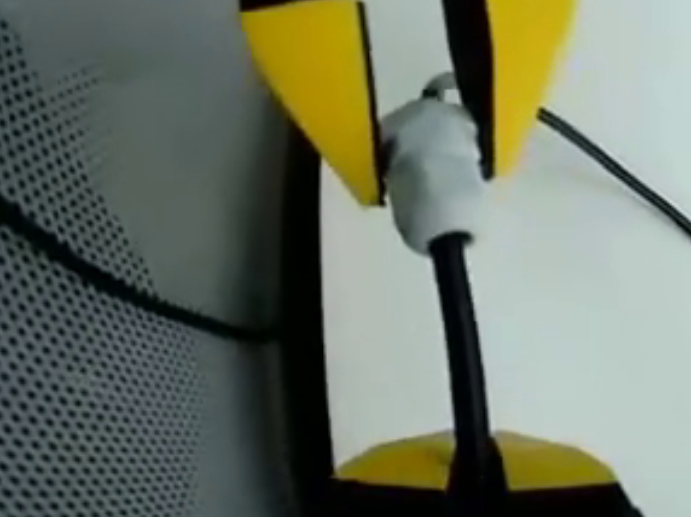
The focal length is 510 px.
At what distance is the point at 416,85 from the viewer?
0.247 m

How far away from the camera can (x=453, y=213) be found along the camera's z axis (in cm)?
9.0

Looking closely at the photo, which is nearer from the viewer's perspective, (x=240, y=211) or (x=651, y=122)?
(x=240, y=211)

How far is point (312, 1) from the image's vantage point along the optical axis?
0.081 meters

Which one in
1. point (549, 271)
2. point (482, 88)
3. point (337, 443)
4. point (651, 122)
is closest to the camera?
point (482, 88)

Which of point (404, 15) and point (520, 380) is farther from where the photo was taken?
point (404, 15)

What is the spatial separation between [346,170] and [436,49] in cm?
18.8

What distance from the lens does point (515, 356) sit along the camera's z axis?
0.204 m

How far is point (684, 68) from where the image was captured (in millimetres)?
272

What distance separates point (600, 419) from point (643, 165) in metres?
0.143

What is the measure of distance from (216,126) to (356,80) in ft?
0.517

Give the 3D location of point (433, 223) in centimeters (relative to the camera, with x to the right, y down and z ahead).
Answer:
(1.6, -0.6, 9.1)

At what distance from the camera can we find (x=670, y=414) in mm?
195

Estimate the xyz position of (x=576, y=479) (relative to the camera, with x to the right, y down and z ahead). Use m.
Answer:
(0.039, 0.042, 0.081)

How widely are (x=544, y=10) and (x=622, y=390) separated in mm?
180

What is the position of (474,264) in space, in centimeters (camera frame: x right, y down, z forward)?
(5.6, 0.3, 21.7)

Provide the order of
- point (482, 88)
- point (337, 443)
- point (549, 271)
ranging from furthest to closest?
point (549, 271) > point (337, 443) > point (482, 88)

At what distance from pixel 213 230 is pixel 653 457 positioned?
0.219 m

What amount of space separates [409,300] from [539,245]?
6.7cm

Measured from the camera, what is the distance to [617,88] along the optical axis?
10.20 inches

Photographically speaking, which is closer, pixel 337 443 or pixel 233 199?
pixel 337 443

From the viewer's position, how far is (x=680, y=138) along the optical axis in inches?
9.84

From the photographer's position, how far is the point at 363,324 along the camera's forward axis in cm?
20.6
